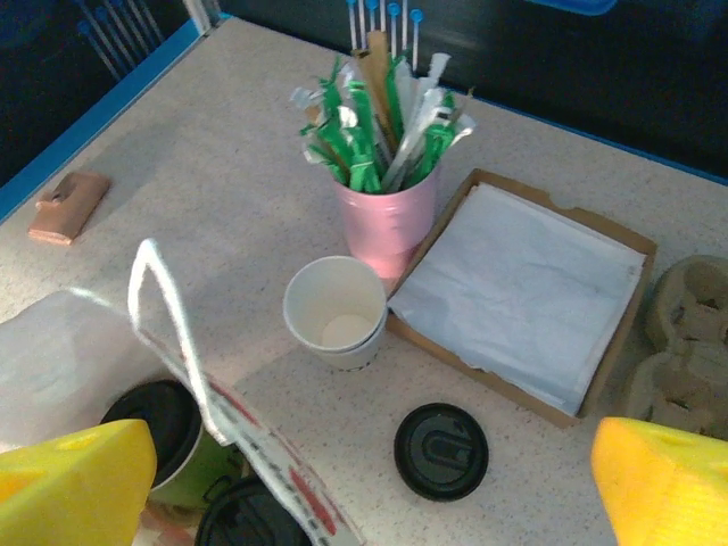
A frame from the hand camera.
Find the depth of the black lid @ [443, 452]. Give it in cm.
41.0 cm
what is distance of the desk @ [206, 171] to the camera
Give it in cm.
63.2 cm
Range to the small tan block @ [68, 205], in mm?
600 mm
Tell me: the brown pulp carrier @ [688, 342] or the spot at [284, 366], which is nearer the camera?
The brown pulp carrier @ [688, 342]
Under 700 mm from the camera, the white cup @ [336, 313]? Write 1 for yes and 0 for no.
1
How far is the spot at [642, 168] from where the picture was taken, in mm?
571 mm
